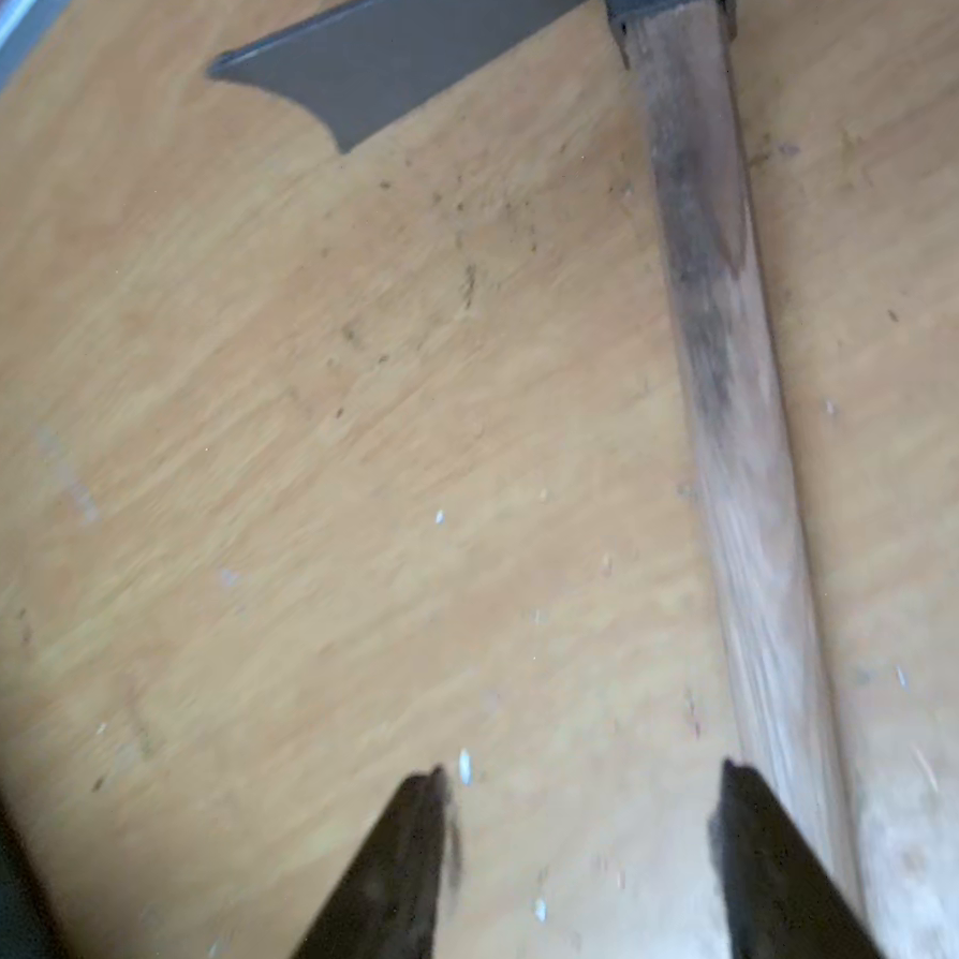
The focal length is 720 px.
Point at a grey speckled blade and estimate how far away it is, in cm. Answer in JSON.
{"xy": [366, 60], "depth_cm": 19.5}
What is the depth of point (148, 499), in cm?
27.8
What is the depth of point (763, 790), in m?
0.080
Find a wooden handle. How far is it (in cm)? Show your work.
Position in the image: (680, 38)
Opposite edges: (698, 471), (790, 456)
Span in the image = sqrt((790 - 698)**2 + (471 - 456)**2) = 93 px
Real span ~ 2.2 cm
Depth = focal length * real span / span in the image = 720 * 2.2 / 93 = 17.0 cm
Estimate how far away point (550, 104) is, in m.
0.211
